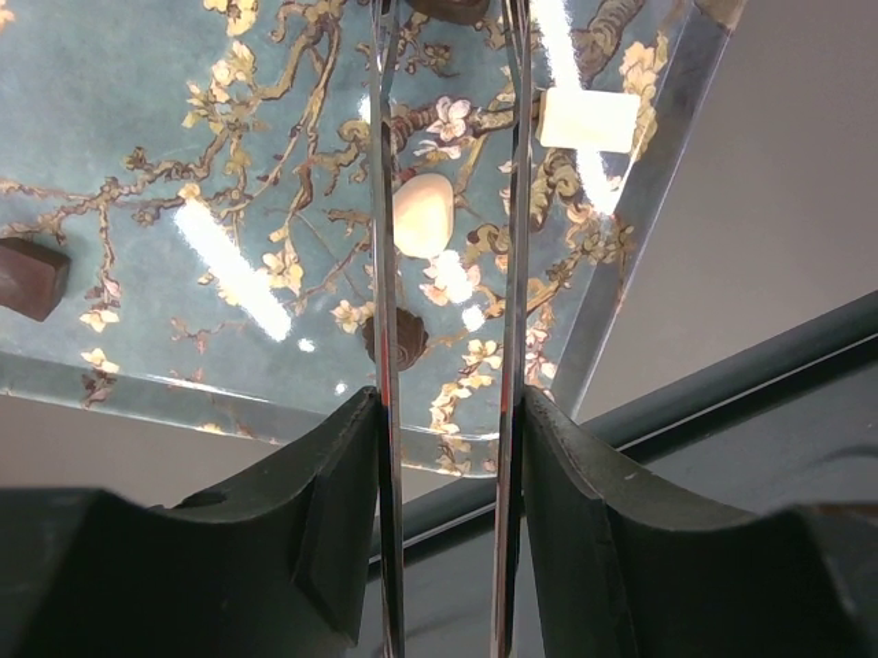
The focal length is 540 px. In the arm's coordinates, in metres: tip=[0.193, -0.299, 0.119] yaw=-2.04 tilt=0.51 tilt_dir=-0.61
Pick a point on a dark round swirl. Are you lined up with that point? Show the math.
Dark round swirl: pixel (413, 336)
Where the gripper would land: (435, 293)
Error right in the image ≈ -0.010 m
Error up in the image ≈ -0.021 m
Image right, in the arm's axes = (cos(yaw), sin(yaw)) = (cos(-2.04), sin(-2.04)) = (-0.452, -0.892)
Image up, in the arm's axes = (-sin(yaw), cos(yaw)) = (0.892, -0.452)
Move = error right * image right + error up * image up = -0.010 * (-0.452, -0.892) + (-0.021) * (0.892, -0.452) = (-0.014, 0.018) m
Target = tip + move = (0.193, -0.299) + (-0.014, 0.018) = (0.179, -0.281) m
Length of the move = sqrt((-0.014)^2 + 0.018^2) = 0.023 m
Lined up (within 0.02 m)? 0.023 >= 0.02, so no
